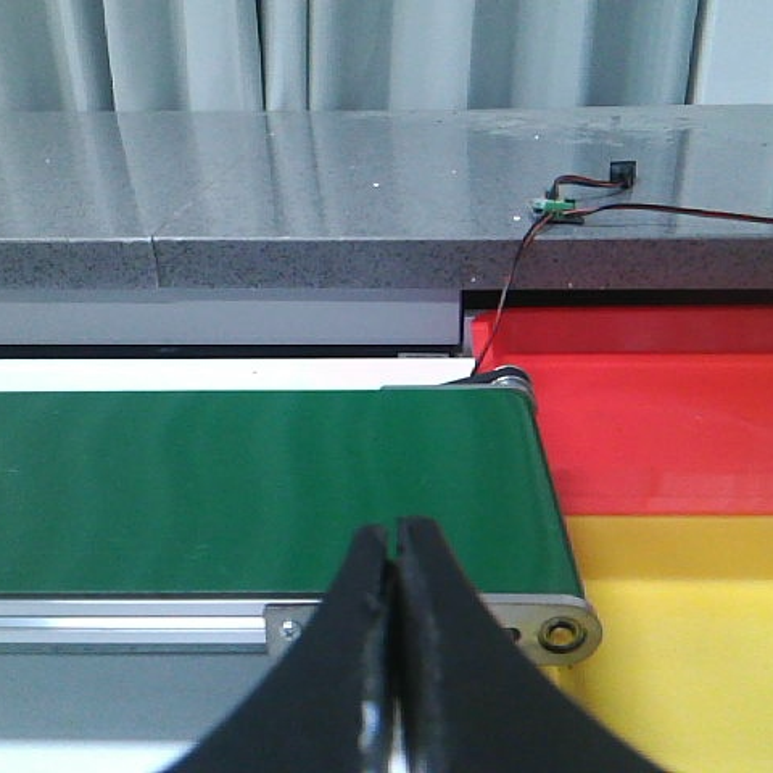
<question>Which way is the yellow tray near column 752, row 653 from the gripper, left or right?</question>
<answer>Right.</answer>
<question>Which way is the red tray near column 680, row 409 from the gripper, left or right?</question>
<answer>Right.</answer>
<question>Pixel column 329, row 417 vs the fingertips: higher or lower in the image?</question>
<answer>Higher.</answer>
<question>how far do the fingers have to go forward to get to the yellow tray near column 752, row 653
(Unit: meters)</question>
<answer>0.172 meters.</answer>
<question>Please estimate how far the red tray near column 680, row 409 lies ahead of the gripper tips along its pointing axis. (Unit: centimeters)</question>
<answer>37.8 centimeters.</answer>
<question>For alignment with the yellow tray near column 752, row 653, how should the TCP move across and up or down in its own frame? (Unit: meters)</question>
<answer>0.147 meters right; 0.156 meters down.</answer>
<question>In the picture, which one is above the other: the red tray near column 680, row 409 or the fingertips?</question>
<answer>The red tray near column 680, row 409.</answer>
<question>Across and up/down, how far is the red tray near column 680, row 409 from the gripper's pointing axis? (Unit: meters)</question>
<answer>0.184 meters right; 0.136 meters down.</answer>
